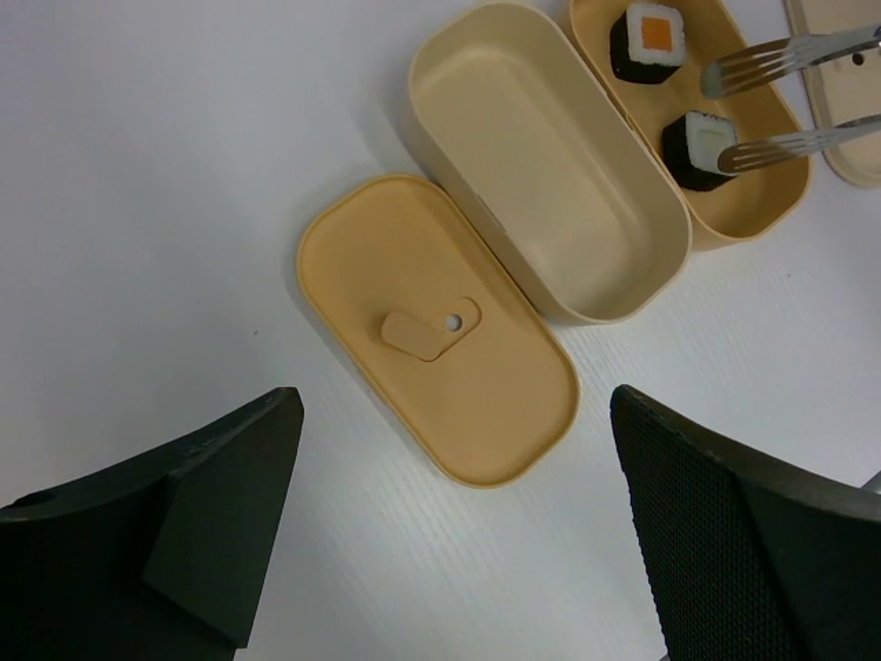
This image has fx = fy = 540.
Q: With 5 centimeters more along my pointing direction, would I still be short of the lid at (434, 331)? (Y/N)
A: Y.
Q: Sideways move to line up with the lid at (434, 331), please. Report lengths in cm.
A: Left by 0.9 centimeters.
